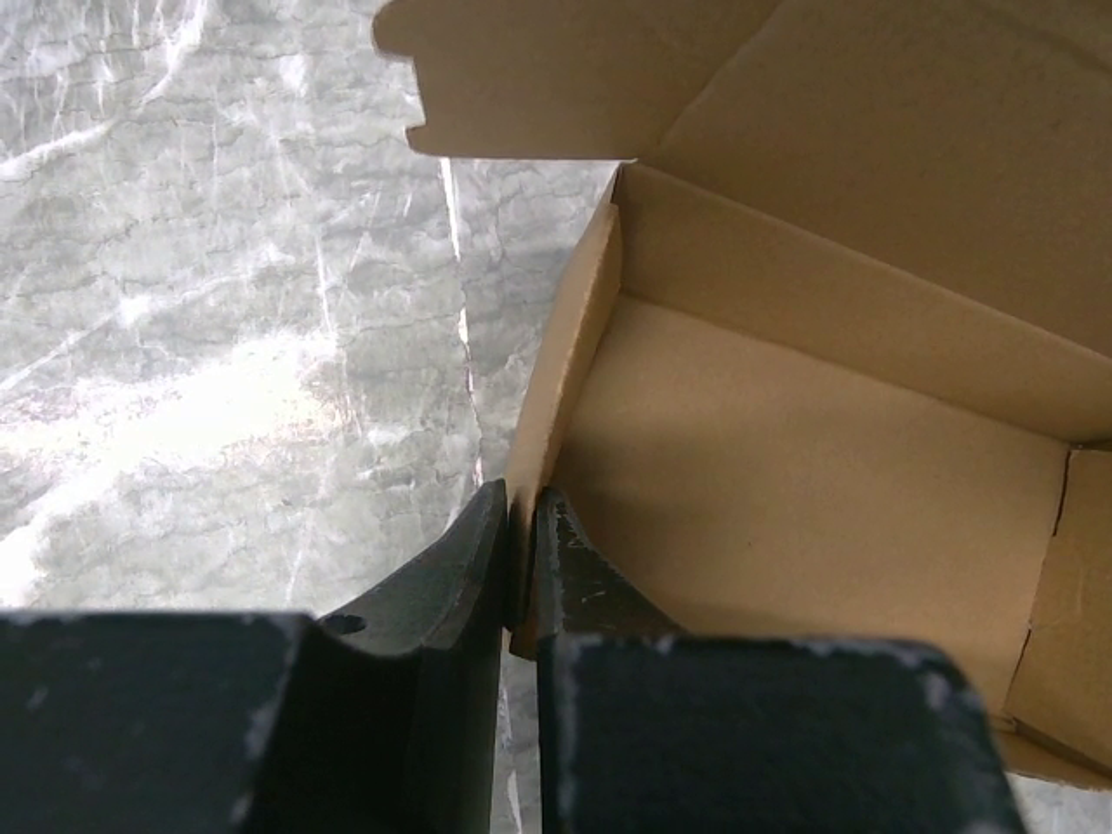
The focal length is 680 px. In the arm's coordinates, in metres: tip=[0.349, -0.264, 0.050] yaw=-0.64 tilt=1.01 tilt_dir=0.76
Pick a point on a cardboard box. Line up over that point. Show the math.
Cardboard box: at (820, 398)
Spot straight below the gripper: (499, 500)
Offset right in the image ≈ 0.095 m
Offset up in the image ≈ 0.031 m
Image right, in the arm's axes = (cos(yaw), sin(yaw)) = (cos(-0.64), sin(-0.64)) = (0.802, -0.597)
Image up, in the arm's axes = (-sin(yaw), cos(yaw)) = (0.597, 0.802)
Move = offset right × image right + offset up × image up = 0.095 × (0.802, -0.597) + 0.031 × (0.597, 0.802) = (0.095, -0.032) m
New position = tip + move = (0.349, -0.264) + (0.095, -0.032) = (0.444, -0.296) m
Distance to move = √(0.095² + (-0.032)²) = 0.100 m
Lined up before the move (within 0.02 m)? 0.100 ≥ 0.02, so no
